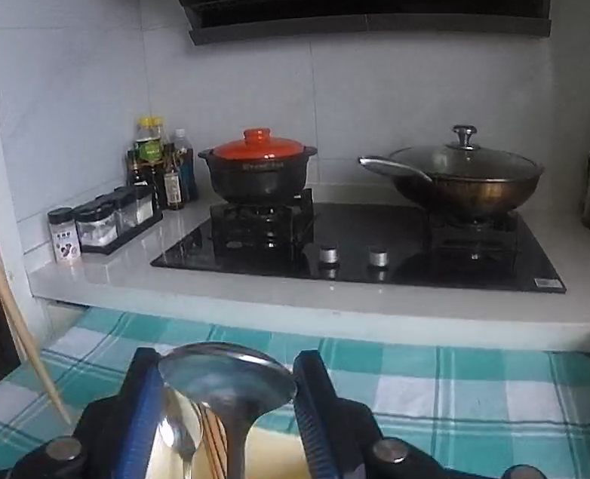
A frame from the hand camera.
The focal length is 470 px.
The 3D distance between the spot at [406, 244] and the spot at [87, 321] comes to 61.6 cm.
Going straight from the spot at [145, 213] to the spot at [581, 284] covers 95.6 cm.
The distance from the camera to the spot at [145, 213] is 108.0 cm.
